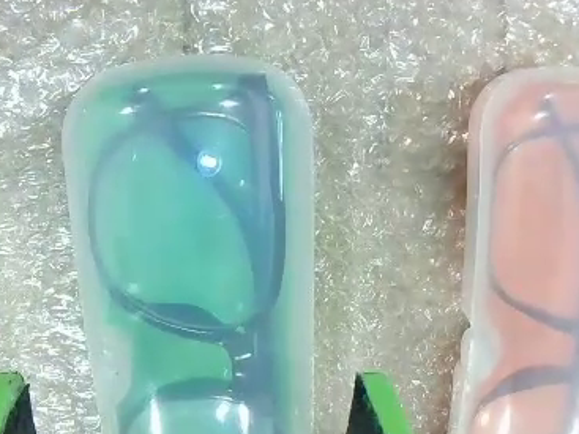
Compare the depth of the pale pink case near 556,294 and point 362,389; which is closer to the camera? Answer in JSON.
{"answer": "point 362,389"}
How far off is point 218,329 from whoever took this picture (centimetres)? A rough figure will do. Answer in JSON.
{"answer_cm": 15}
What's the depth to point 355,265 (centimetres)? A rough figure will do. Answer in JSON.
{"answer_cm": 17}
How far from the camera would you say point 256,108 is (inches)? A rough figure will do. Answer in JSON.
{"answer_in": 5}
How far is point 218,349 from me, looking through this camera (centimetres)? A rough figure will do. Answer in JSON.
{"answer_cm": 15}
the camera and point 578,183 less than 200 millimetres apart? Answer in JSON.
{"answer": true}
